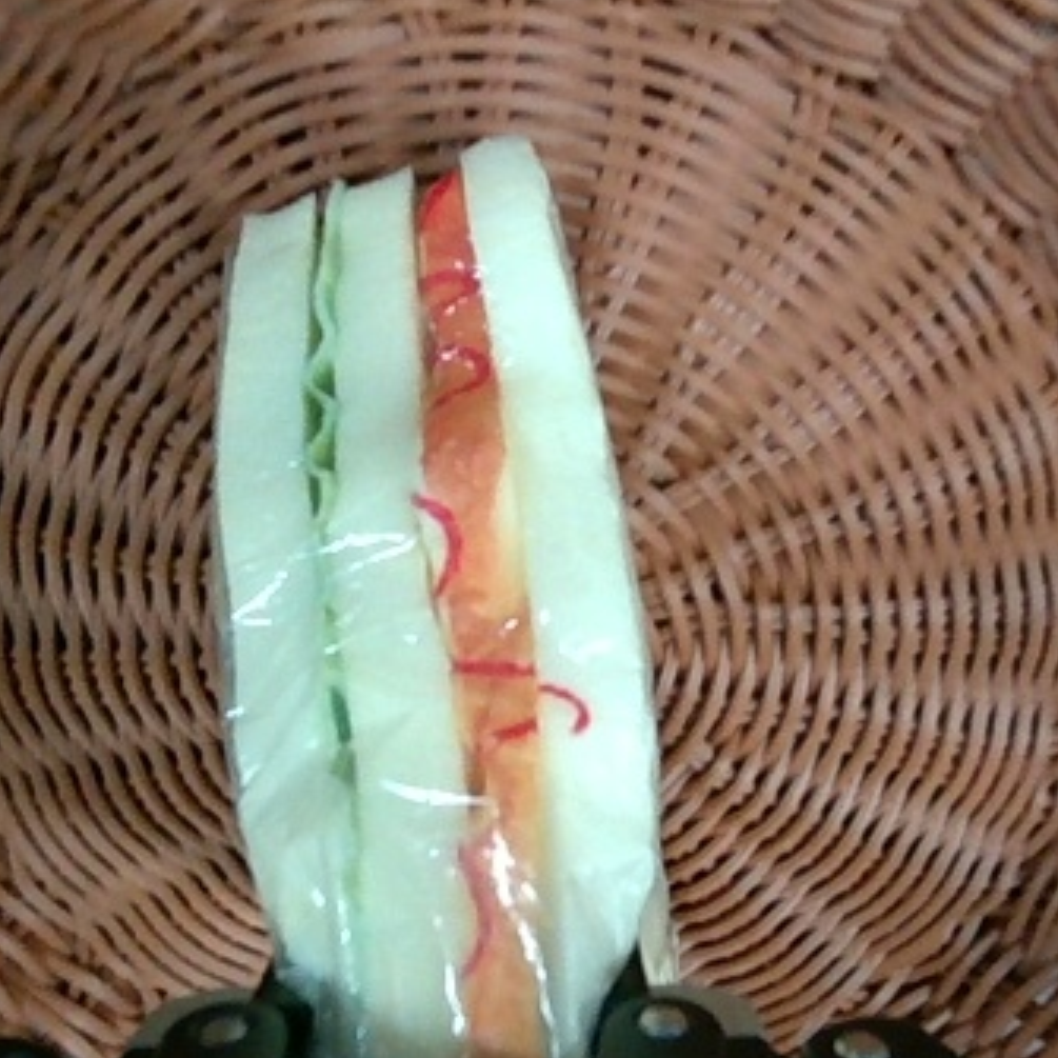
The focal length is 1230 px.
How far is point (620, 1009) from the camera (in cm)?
12.0
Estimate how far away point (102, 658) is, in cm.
21.8
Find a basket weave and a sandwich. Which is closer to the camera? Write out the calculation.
Basket weave: pixel (1040, 478), depth ≈ 21.5 cm
Sandwich: pixel (440, 639), depth ≈ 14.0 cm
Depths: 14.0 < 21.5
Closer to the camera: sandwich
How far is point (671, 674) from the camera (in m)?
0.221
